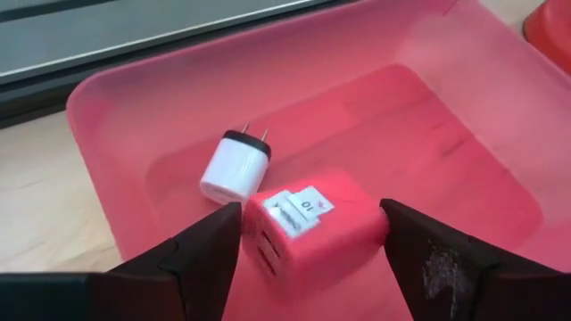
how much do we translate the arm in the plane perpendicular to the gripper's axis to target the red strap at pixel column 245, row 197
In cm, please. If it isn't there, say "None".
None
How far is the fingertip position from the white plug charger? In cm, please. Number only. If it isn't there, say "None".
6
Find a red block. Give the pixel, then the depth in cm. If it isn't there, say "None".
column 311, row 226, 9 cm
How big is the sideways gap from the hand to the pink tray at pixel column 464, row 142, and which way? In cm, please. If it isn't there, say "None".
right by 13
